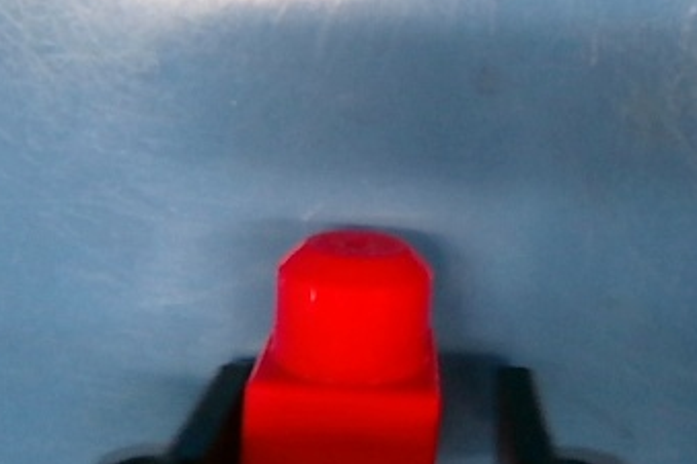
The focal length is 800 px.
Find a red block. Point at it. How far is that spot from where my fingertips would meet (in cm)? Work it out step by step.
Where the fingertips would meet: at (373, 440), depth ≈ 16.4 cm
Red block: at (342, 399), depth ≈ 12.6 cm
Ahead = object depth - fingertip depth = 12.6 - 16.4 = -3.8 cm
Right of the fingertips ≈ -0.3 cm
Down from the fingertips ≈ -2.1 cm
Straight-line distance = √(ahead² + right² + down²) = √((-3.8)² + (-0.3)² + (-2.1)²) = 4.4 cm
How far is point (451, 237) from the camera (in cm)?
15.5
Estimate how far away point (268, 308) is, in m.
0.156
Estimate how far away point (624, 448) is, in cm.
16.3
